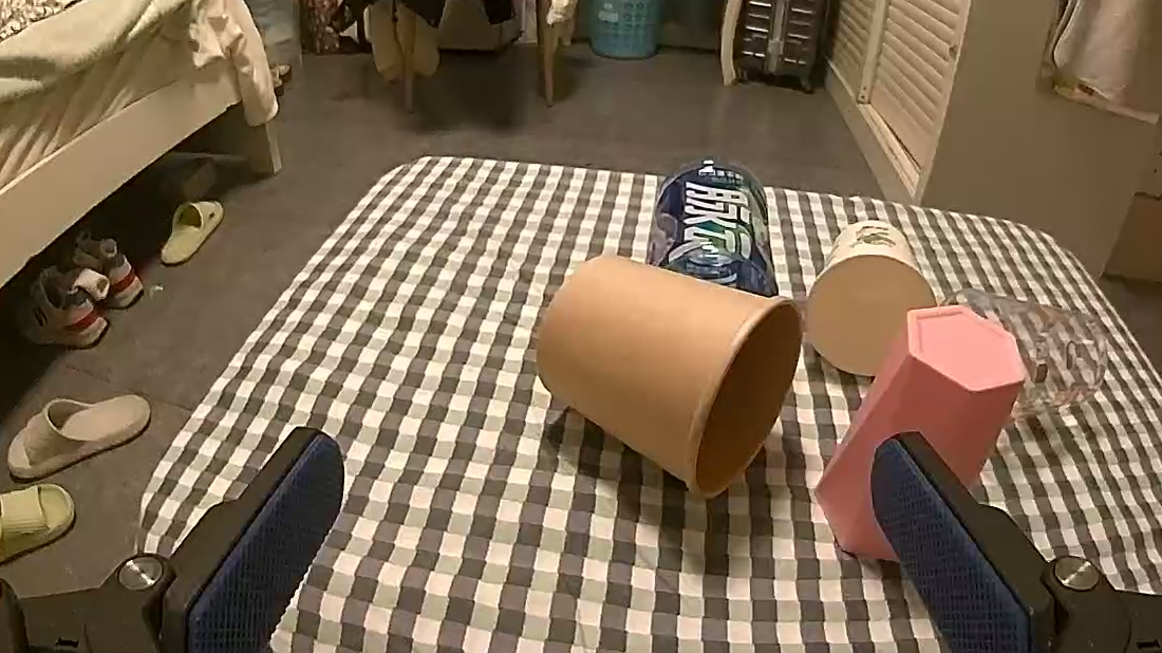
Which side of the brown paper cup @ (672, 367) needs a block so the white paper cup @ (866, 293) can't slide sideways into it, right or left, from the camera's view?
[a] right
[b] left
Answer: [a] right
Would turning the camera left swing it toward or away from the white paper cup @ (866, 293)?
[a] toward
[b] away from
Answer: [b] away from
